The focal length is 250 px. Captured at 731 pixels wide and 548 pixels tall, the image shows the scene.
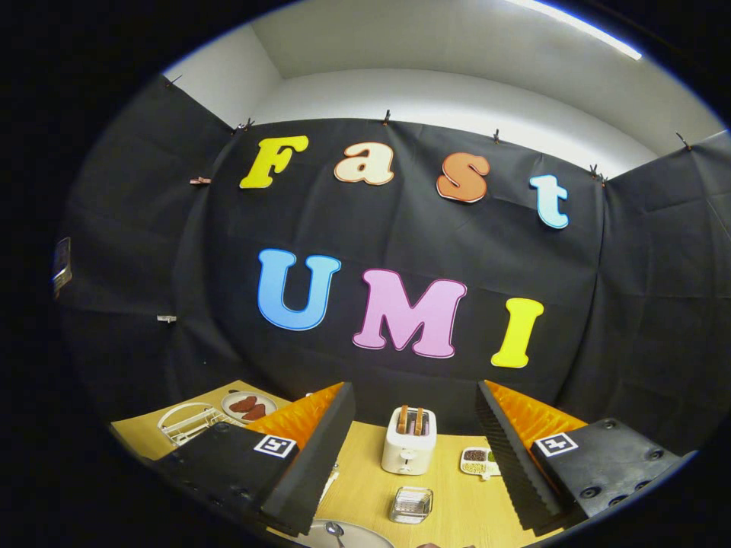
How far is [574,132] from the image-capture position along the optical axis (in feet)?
2.72

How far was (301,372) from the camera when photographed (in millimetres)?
835

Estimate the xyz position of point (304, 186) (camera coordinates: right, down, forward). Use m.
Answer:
(-0.255, -0.392, 0.924)

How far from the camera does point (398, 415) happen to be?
1.855ft

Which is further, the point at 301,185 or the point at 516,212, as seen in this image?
the point at 301,185

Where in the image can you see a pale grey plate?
(360,539)

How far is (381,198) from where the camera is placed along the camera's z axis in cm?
86.6

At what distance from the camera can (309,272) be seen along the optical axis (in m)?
0.87

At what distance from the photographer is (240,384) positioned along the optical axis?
0.83 m

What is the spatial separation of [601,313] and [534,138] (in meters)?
1.01

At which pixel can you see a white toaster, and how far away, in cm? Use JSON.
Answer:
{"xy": [409, 443], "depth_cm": 43.4}

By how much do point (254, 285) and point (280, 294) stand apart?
0.13 metres

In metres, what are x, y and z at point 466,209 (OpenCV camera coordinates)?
(0.351, -0.271, 0.817)

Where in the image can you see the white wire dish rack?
[189, 422]

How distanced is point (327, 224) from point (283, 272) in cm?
25.4

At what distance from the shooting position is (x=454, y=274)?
0.79m

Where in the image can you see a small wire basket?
(411, 504)

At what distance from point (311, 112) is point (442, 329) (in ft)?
4.52

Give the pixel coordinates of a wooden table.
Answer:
[451, 510]

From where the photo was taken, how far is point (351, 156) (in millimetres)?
920

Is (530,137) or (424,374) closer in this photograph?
(424,374)
